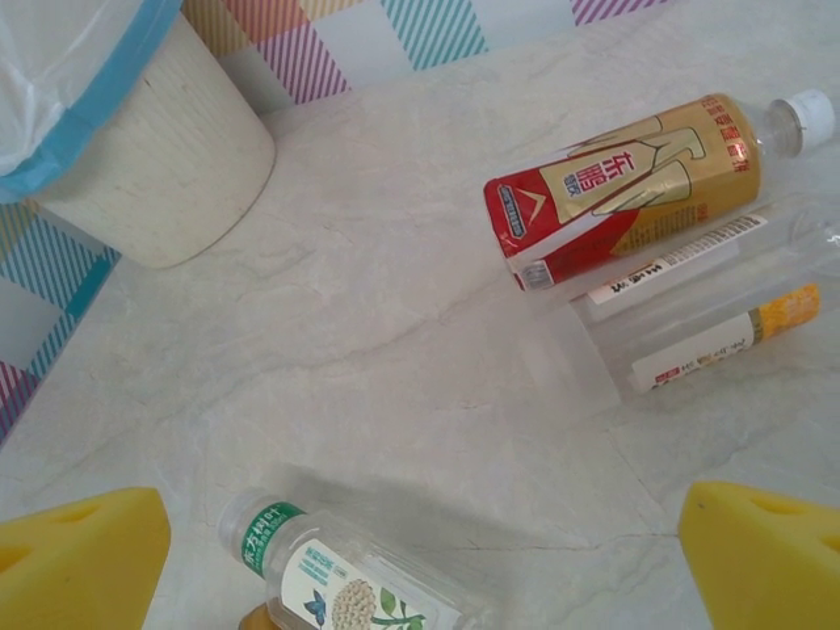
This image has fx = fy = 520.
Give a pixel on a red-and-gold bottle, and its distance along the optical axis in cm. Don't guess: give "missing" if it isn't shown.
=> (631,184), 27 centimeters
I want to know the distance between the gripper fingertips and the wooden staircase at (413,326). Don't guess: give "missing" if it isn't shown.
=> missing
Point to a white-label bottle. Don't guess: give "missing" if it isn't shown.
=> (341,583)
